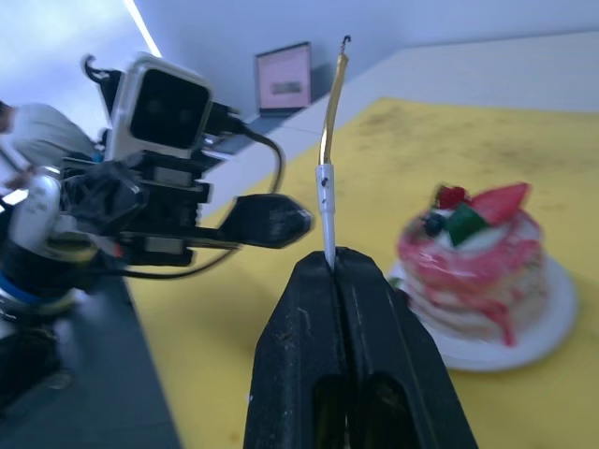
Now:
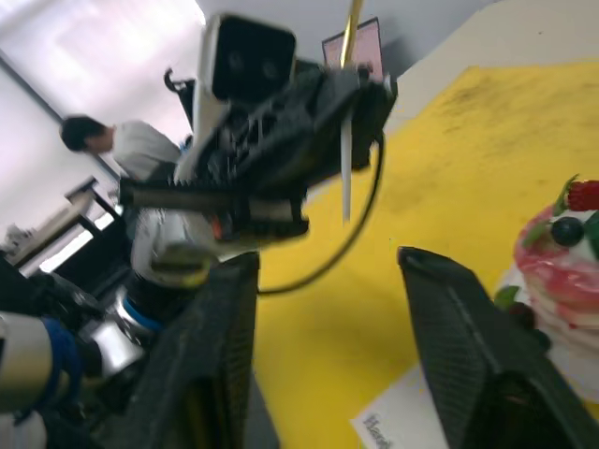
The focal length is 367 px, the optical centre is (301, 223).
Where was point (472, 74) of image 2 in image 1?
[384, 103]
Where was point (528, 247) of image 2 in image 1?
[407, 239]
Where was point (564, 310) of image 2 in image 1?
[430, 290]
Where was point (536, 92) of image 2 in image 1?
[432, 124]
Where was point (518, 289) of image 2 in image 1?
[399, 280]
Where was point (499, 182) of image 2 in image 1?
[395, 195]
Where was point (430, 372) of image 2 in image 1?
on the gripper
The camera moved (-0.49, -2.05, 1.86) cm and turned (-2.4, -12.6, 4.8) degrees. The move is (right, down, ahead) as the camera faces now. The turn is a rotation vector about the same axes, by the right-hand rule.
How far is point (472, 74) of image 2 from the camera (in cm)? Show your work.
In image 1: (384, 103)
Lens distortion: small
With the camera's turn undone = (384, 103) rotated by (2.4, 12.6, -4.8) degrees = (464, 65)
Parallax in y = 65 - 74 = -9 px, too small to triangulate
Depth ≈ 55.2 cm
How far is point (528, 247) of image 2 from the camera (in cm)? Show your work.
In image 1: (407, 239)
Lens distortion: small
With the camera's turn undone = (407, 239) rotated by (2.4, 12.6, -4.8) degrees = (502, 211)
Parallax in y = 211 - 247 = -36 px
Pixels from centre = 211 - 223 = -12 px
Depth = (focal length · move down - pixels from centre · move ahead) / parallax = (367 · (-2.05) - (-12) · 1.86) / (-36) = (-752.35 - (-22.32)) / (-36) = -730.03 / (-36) = 20.3 cm
